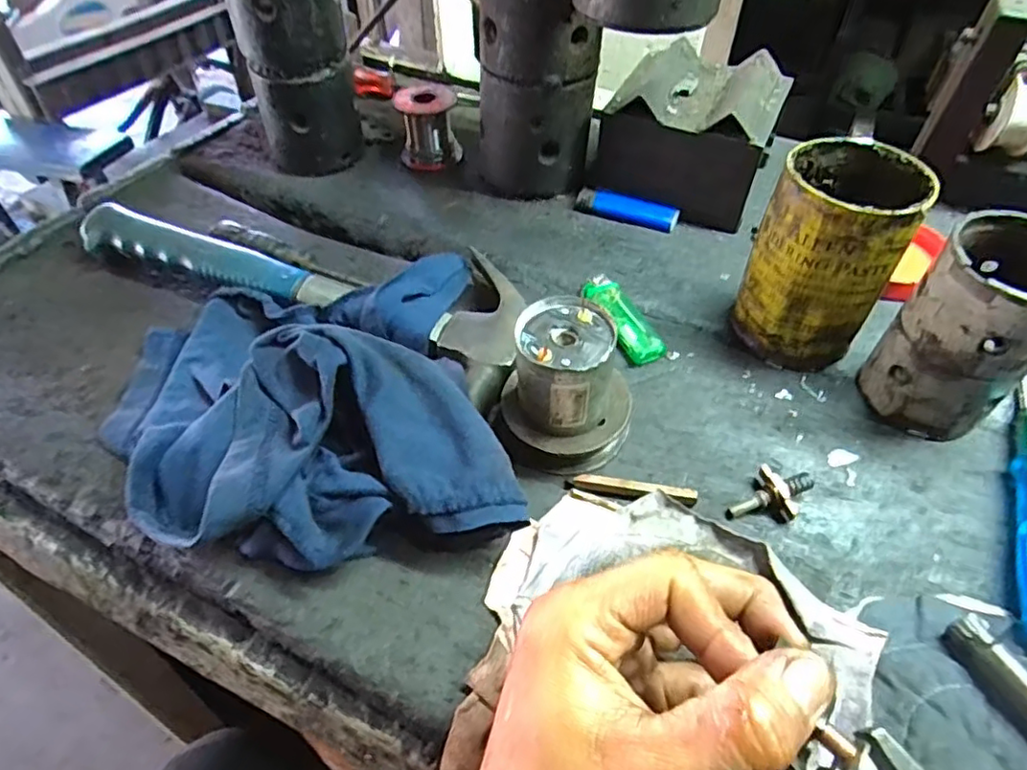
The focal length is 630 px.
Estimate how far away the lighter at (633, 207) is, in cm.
49.4
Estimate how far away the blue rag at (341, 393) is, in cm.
34.4
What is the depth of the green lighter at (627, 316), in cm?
41.3
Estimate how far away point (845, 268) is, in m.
0.335
